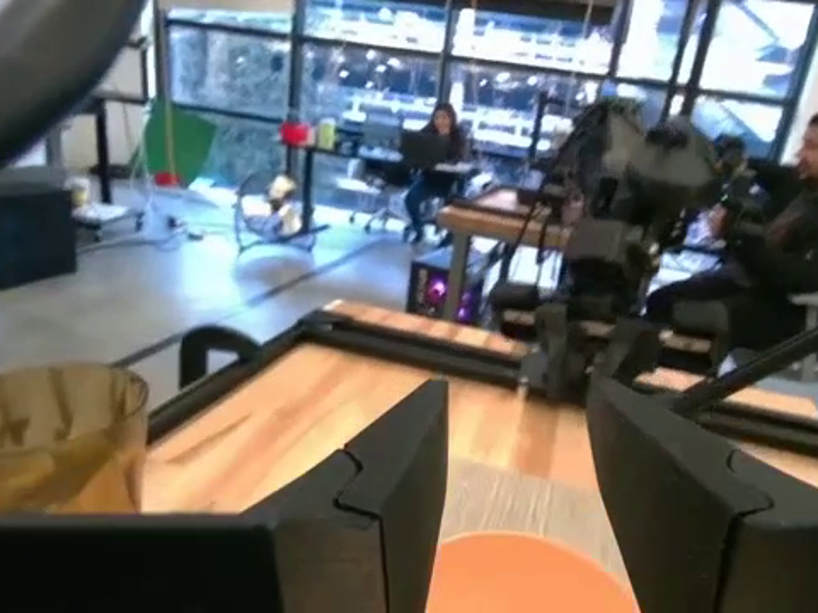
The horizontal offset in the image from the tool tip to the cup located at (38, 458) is 8 inches to the left.
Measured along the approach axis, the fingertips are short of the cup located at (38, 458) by 4 inches.
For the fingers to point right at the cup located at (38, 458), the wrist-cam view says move down.
